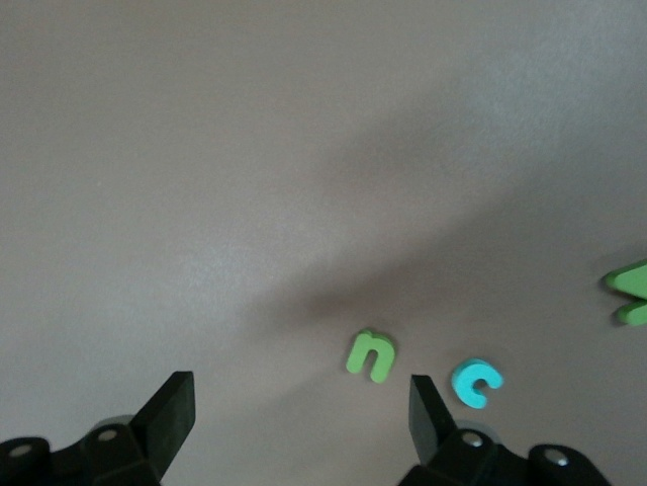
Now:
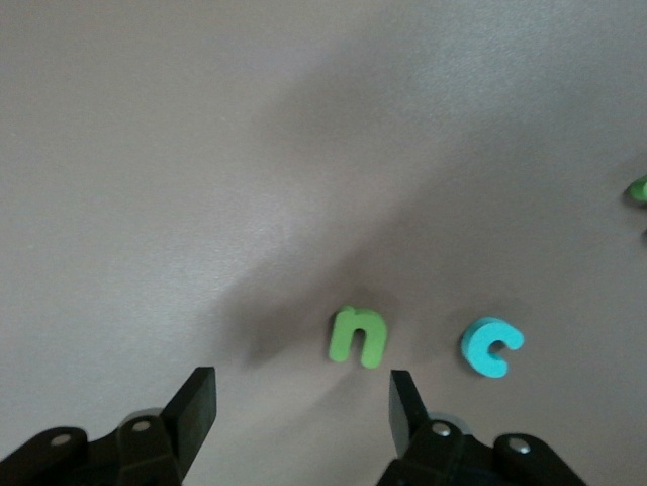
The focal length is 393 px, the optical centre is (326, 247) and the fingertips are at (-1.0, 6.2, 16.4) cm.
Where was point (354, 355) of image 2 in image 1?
[366, 369]
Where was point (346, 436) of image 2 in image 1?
[346, 435]
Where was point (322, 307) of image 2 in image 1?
[346, 327]
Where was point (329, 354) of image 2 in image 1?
[345, 366]
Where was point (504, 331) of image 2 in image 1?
[488, 372]
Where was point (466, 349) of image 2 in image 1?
[455, 381]
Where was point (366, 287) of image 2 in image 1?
[384, 317]
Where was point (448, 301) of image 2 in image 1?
[447, 340]
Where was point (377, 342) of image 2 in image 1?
[385, 363]
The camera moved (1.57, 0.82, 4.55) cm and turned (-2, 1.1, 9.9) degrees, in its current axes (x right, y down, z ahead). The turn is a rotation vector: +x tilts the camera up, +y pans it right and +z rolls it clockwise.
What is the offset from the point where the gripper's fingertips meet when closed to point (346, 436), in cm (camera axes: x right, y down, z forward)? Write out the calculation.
Same point in image 1: (346, 435)
Lens distortion: small
Corrected for the turn = (346, 435) rotated by (2, -1.1, -9.9) degrees = (369, 413)
Disparity in x = 369 - 346 = 23 px
Pixels from centre = 369 - 326 = 43 px
Depth = (focal length × move right - pixels from centre × move ahead) / disparity = (393 × 1.57 - 43 × 4.55) / 23 = (617.01 - 195.65) / 23 = 421.36 / 23 = 18.3 cm
Right of the camera = (x - centre x) × depth / focal length = (346 - 326) × 18.3 / 393 = 0.9 cm
Down from the camera = (y - centre y) × depth / focal length = (436 - 247) × 18.3 / 393 = 8.8 cm
Offset = (right, down, depth) - fingertips = (0.9, 8.8, 18.3) - (-1.0, 6.2, 16.4) = (1.9, 2.6, 1.9) cm
Between the fingers? no
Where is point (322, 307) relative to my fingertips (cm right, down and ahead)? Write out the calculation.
Same point in image 1: (346, 327)
Lens distortion: small
Corrected for the turn = (346, 327) rotated by (2, -1.1, -9.9) degrees = (351, 309)
Disparity in x = 351 - 322 = 29 px
Pixels from centre = 351 - 326 = 25 px
Depth = (focal length × move right - pixels from centre × move ahead) / disparity = (393 × 1.57 - 25 × 4.55) / 29 = (617.01 - 113.75) / 29 = 503.26 / 29 = 17.4 cm
Right of the camera = (x - centre x) × depth / focal length = (322 - 326) × 17.4 / 393 = -0.2 cm
Down from the camera = (y - centre y) × depth / focal length = (307 - 247) × 17.4 / 393 = 2.7 cm
Offset = (right, down, depth) - fingertips = (-0.2, 2.7, 17.4) - (-1.0, 6.2, 16.4) = (0.8, -3.5, 1.0) cm
Between the fingers? no
